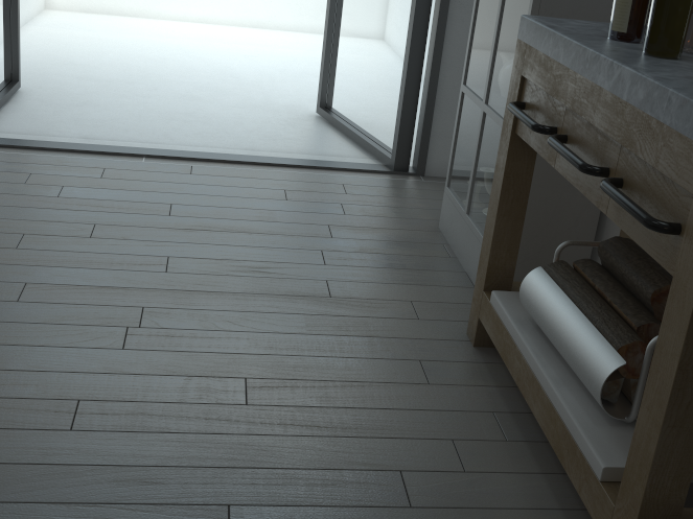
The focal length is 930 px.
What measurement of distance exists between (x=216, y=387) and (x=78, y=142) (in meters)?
2.21

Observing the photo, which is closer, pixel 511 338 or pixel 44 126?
pixel 511 338

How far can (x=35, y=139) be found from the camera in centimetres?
419

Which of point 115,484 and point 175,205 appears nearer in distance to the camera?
point 115,484

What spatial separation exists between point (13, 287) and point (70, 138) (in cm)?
163

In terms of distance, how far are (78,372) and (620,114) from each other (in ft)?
4.80

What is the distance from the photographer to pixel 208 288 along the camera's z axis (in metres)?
2.93

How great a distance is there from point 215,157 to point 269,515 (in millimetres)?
2496

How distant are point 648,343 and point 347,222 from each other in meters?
1.72

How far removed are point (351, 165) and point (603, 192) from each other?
245 cm

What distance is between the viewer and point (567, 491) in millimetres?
2137

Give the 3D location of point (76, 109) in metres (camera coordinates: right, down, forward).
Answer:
(-1.39, -0.78, 4.75)

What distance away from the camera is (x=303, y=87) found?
5837 mm

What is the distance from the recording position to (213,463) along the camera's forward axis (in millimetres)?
2089

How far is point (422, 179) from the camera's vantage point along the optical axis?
4274mm

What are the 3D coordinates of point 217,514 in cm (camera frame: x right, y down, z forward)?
(-26, 52, 193)

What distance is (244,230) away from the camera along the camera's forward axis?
3424 millimetres

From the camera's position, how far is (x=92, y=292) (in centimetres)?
281

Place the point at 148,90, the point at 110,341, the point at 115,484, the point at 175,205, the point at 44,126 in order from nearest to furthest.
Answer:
the point at 115,484 < the point at 110,341 < the point at 175,205 < the point at 44,126 < the point at 148,90

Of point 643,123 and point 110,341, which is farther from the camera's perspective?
point 110,341

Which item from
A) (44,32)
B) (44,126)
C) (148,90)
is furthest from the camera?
(44,32)

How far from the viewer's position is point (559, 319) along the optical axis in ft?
7.15

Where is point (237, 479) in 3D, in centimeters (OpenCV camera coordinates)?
(-24, 48, 204)
